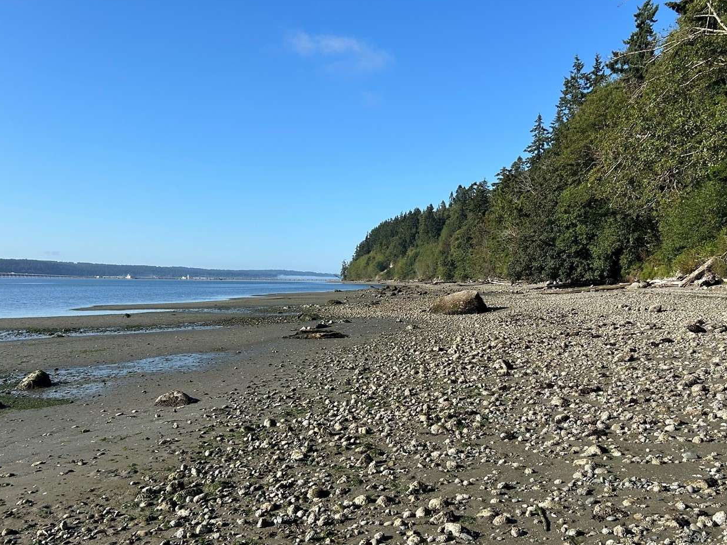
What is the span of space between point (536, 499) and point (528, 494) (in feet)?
0.54

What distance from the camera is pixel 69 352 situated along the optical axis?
24038 mm

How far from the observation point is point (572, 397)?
976cm

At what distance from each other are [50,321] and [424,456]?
42372mm

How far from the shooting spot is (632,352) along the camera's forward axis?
13203 millimetres

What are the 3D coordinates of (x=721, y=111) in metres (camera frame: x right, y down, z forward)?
(11.20, -5.03, 14.54)

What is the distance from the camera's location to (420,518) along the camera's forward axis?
558 centimetres

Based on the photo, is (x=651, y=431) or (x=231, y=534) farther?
(x=651, y=431)

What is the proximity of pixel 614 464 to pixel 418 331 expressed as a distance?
19.6m

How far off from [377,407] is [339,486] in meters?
4.22

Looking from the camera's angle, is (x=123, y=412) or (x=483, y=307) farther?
(x=483, y=307)

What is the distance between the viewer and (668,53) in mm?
18750

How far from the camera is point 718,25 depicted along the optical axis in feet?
62.3

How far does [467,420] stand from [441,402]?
4.89 ft

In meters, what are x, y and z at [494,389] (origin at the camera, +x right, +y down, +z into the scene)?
(3.13, 2.76, 11.25)

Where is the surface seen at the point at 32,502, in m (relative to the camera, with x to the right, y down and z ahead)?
(-4.98, 3.46, 7.45)

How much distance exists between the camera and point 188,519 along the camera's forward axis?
20.8 feet

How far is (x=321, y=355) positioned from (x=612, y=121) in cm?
2317

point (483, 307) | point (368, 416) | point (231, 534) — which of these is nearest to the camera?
point (231, 534)

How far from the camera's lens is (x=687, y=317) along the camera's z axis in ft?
60.3

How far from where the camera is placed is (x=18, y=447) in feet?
33.9

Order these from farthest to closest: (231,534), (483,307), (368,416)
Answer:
(483,307) > (368,416) > (231,534)

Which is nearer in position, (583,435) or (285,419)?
(583,435)
